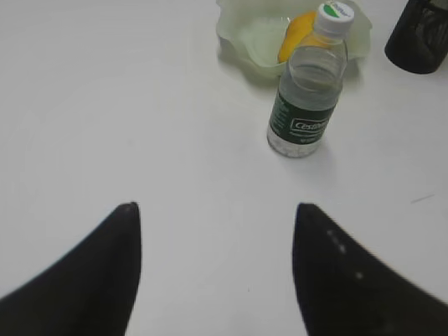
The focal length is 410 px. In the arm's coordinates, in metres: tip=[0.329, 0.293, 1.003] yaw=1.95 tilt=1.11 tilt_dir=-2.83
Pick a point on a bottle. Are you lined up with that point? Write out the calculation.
Bottle: at (310, 89)
Spot straight below the gripper: below the picture
Gap right in the picture: about 0.111 m
Gap up in the picture: about 0.227 m
Picture right, in the arm's axes = (cos(yaw), sin(yaw)) = (cos(1.95), sin(1.95)) = (-0.370, 0.929)
Picture up, in the arm's axes = (-sin(yaw), cos(yaw)) = (-0.929, -0.370)
Move = gap right * picture right + gap up * picture up = 0.111 * (-0.370, 0.929) + 0.227 * (-0.929, -0.370) = (-0.252, 0.019) m
Target = tip + move = (0.329, 0.293) + (-0.252, 0.019) = (0.077, 0.312) m
Length of the move = sqrt((-0.252)^2 + 0.019^2) = 0.253 m
Lined up (within 0.02 m)? 0.253 >= 0.02, so no
